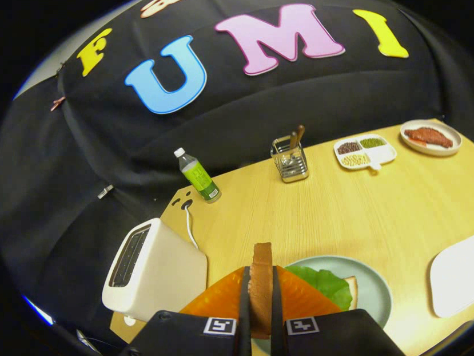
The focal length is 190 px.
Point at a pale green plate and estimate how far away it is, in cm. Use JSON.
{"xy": [373, 291], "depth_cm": 19.0}
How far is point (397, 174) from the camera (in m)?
0.345
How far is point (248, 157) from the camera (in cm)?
68.6
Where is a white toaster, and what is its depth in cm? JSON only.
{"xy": [153, 271], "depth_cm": 20.2}
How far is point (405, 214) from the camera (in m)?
0.267
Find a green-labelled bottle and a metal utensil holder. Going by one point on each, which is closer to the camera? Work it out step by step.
Green-labelled bottle: pixel (199, 177), depth ≈ 52.3 cm
Metal utensil holder: pixel (289, 159), depth ≈ 45.6 cm
Depths: 45.6 < 52.3
Closer to the camera: metal utensil holder
